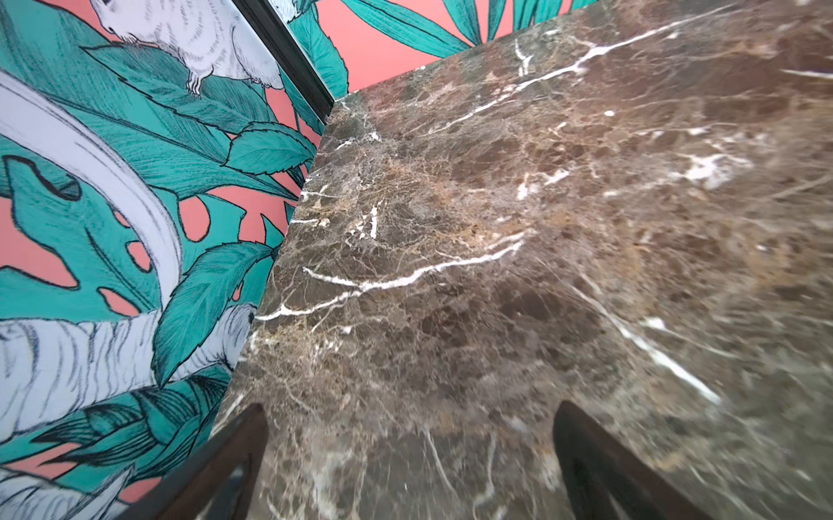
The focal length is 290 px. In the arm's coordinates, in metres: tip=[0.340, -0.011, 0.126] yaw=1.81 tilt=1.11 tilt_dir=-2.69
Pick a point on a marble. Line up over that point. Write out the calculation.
Marble: at (562, 226)
Going straight down, the gripper lands at: (480, 441)
Offset right in the image ≈ 0.084 m
Offset up in the image ≈ 0.129 m
Image right, in the arm's axes = (cos(yaw), sin(yaw)) = (cos(1.81), sin(1.81)) = (-0.237, 0.972)
Image up, in the arm's axes = (-sin(yaw), cos(yaw)) = (-0.972, -0.237)
Move = offset right * image right + offset up * image up = 0.084 * (-0.237, 0.972) + 0.129 * (-0.972, -0.237) = (-0.145, 0.051) m
Target = tip + move = (0.340, -0.011) + (-0.145, 0.051) = (0.195, 0.040) m
Length of the move = sqrt((-0.145)^2 + 0.051^2) = 0.154 m
Lined up before the move (within 0.02 m)? 0.154 >= 0.02, so no
